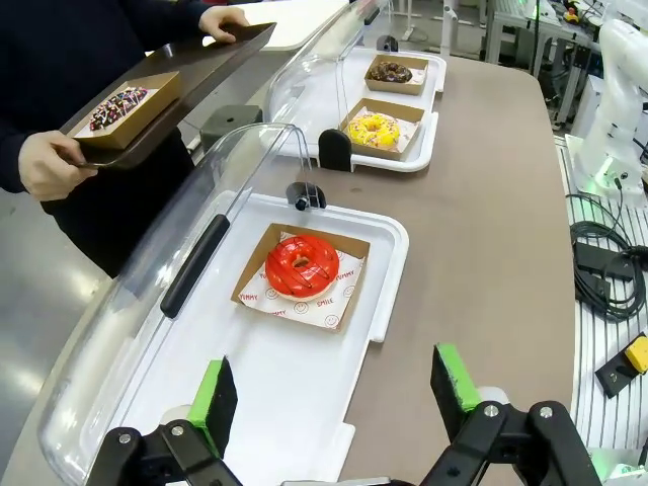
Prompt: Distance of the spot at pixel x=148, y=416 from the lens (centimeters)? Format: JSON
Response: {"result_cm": 37.9}

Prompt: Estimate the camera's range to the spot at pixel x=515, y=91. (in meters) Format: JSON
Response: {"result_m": 0.744}

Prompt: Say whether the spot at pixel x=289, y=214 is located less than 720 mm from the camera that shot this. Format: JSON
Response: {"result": true}

